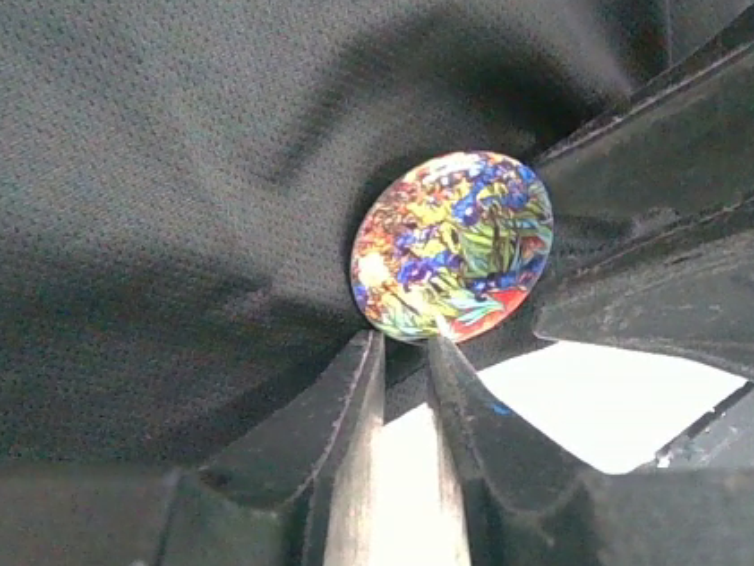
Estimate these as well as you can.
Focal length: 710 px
**Question:** how far the black cloth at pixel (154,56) from gripper fingers
I need it in centimetres. Reply in plain English.
**Answer:** Right now, the black cloth is 7.5 cm from the gripper tips.

**Question:** How far must the end effector move forward until its tips are level with the colourful floral disc (centimetres)? Reply in plain English.
**Answer:** The approach depth from the fingertips to the colourful floral disc is about 0.9 cm.

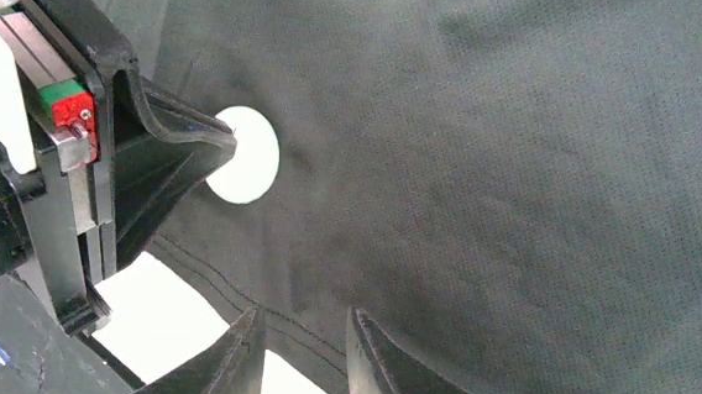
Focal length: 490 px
**Question:** how far the fabric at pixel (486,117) from gripper fingers
I need it in centimetres. Reply in plain English.
**Answer:** Right now, the fabric is 9.5 cm from the gripper tips.

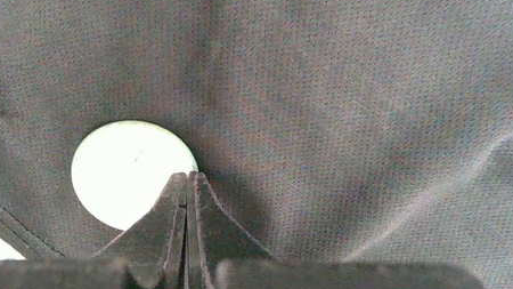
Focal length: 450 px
**Question:** how far the fabric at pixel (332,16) from gripper fingers
I need it in centimetres. Reply in plain English.
**Answer:** Right now, the fabric is 6.8 cm from the gripper tips.

